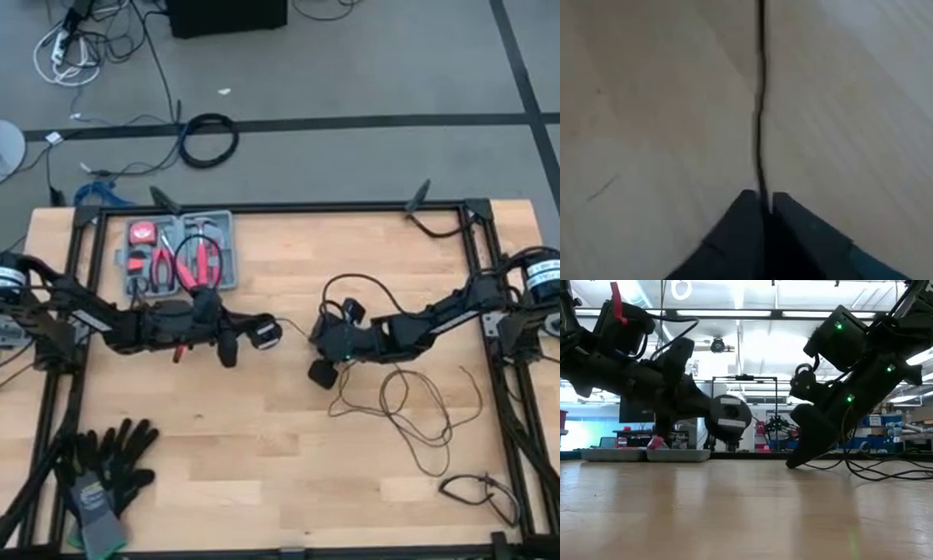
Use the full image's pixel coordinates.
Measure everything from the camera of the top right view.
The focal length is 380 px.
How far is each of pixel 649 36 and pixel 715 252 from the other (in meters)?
0.09

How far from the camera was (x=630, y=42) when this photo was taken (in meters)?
0.13

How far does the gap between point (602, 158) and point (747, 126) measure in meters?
0.04

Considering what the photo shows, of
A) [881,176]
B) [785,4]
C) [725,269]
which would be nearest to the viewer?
[725,269]

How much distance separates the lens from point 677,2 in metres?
0.14

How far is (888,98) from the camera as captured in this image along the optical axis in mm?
127

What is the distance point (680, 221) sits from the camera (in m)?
0.10

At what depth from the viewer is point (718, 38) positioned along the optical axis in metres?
0.13

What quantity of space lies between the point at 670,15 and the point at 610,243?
7.9cm

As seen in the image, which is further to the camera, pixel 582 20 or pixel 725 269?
pixel 582 20

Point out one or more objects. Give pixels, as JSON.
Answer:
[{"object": "cord", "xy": [762, 71]}]

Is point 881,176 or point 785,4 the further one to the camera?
point 785,4

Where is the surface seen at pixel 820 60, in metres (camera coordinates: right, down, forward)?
(0.025, -0.027, 0.131)

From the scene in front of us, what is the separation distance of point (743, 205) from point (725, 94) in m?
0.04

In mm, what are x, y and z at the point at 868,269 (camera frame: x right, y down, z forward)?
(20, 22, 65)

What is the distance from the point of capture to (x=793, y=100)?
0.404 feet

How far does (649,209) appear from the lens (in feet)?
0.34

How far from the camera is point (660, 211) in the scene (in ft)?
0.34
